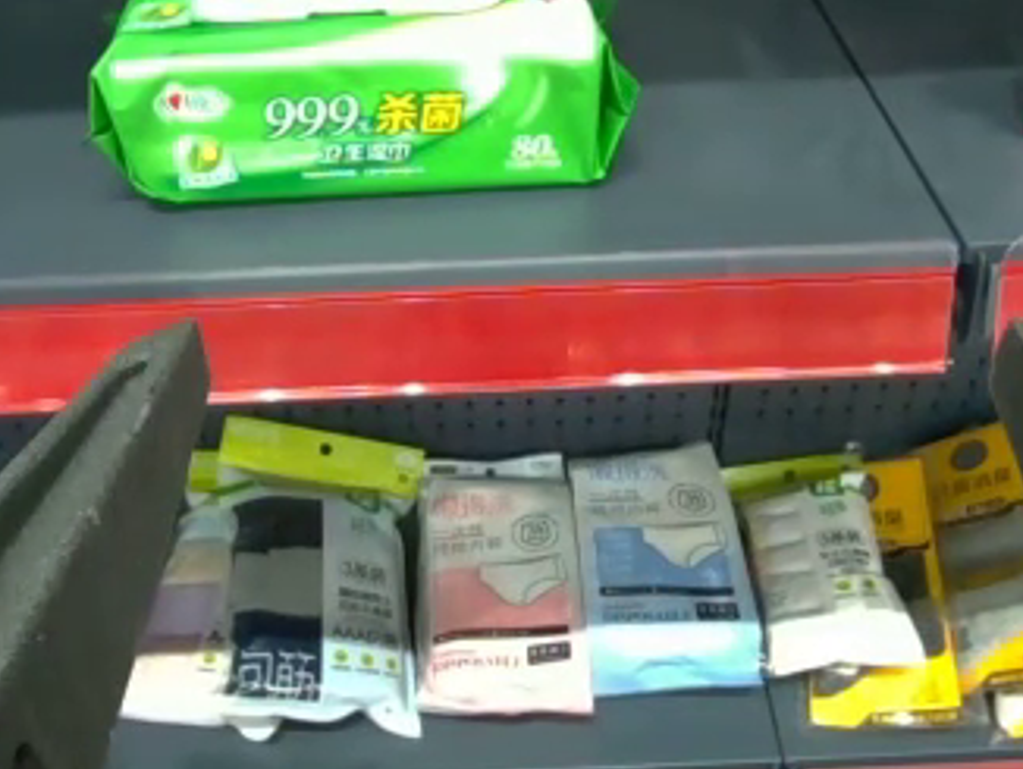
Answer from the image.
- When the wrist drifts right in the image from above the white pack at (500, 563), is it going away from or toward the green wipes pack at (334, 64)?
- Away from
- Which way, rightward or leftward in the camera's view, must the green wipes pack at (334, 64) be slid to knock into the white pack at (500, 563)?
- Rightward
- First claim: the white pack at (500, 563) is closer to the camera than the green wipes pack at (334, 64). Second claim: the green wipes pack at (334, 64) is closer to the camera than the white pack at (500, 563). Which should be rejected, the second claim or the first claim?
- The first claim
